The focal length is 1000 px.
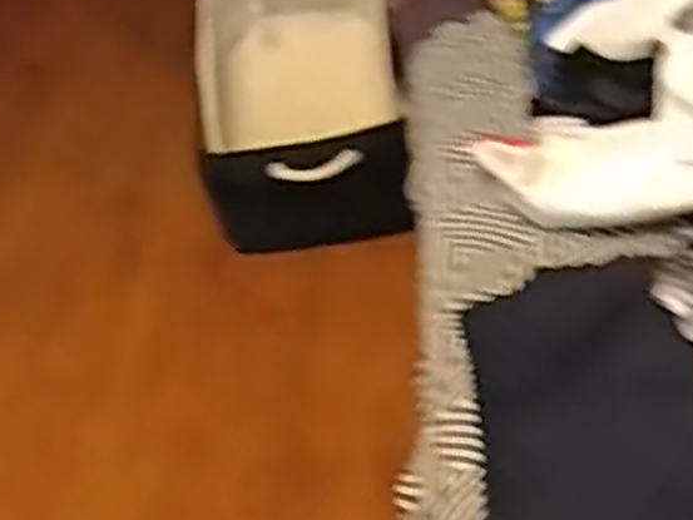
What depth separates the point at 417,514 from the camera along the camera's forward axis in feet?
2.745

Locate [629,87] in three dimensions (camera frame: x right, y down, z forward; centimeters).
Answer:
(29.0, -17.8, 103.5)

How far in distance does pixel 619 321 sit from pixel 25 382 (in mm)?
995

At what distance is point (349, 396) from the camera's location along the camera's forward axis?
1.408 metres

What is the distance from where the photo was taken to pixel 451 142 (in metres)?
1.148

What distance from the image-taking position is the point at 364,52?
71.58 inches

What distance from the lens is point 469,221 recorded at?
1.057 metres

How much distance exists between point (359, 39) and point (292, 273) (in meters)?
0.466

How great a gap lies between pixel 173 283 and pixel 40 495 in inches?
17.25

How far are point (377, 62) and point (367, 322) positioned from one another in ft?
1.827

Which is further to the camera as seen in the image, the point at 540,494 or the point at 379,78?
the point at 379,78

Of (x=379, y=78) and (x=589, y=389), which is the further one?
(x=379, y=78)

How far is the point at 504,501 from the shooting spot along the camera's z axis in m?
0.753

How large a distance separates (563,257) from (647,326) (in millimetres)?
193

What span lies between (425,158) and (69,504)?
0.643m

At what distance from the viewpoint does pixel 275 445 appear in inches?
52.96

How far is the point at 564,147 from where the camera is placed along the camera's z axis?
1.063m

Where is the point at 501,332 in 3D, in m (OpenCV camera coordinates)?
(0.130, 0.061, 0.848)

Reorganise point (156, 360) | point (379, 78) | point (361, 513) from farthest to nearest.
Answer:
1. point (379, 78)
2. point (156, 360)
3. point (361, 513)

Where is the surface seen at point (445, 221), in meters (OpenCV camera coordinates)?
(0.105, -0.042, 1.069)

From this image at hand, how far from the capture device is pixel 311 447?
1.342 metres

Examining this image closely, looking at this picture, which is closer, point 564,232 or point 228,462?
point 564,232

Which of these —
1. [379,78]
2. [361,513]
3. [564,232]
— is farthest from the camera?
[379,78]
